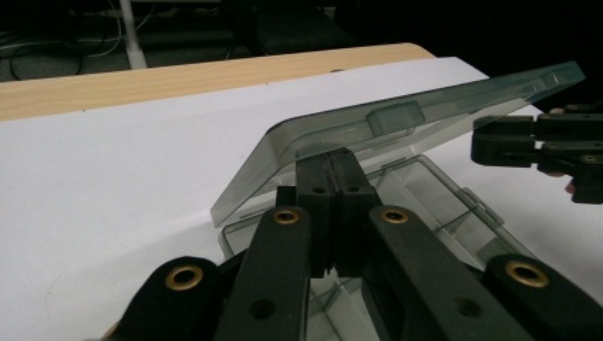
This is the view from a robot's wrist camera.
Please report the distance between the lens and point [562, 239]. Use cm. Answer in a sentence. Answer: The distance from the camera to point [562, 239] comes out to 30.3 cm.
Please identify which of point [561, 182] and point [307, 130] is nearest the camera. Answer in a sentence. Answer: Between point [307, 130] and point [561, 182], the nearer to the camera turns out to be point [307, 130].
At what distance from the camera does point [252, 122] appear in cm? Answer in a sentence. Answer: Point [252, 122] sits 33.3 cm from the camera.
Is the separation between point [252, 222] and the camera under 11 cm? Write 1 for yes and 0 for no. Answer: 0
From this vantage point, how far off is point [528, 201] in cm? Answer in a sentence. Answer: Point [528, 201] appears at a camera distance of 33.2 cm.
